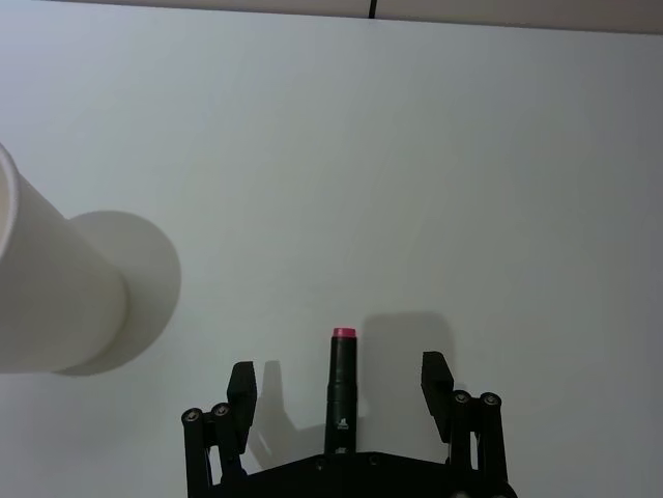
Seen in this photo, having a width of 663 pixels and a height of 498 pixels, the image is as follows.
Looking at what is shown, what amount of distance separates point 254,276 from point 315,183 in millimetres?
69

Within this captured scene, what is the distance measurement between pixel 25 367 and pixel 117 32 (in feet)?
0.733

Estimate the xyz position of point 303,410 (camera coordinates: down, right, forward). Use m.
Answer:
(0.085, -0.014, 0.215)

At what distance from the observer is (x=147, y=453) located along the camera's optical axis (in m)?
0.205

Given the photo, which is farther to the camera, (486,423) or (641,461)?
(641,461)

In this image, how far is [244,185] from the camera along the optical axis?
0.822ft

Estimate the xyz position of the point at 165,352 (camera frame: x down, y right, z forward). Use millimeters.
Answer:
(55, -89, 219)

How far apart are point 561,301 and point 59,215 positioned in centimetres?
26.4

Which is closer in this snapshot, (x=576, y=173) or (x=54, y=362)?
(x=54, y=362)

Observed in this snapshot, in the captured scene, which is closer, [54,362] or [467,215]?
[54,362]

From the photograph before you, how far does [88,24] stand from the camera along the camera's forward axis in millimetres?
274

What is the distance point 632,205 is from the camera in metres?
0.264

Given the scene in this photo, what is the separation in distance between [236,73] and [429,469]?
0.846ft

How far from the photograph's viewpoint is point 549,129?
27.7 cm

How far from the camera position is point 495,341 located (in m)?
0.232

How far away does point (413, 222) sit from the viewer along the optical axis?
25.0 centimetres

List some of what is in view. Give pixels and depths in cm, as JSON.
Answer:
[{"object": "pen", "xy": [342, 386], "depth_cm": 20.6}]

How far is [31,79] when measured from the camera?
26.0 centimetres
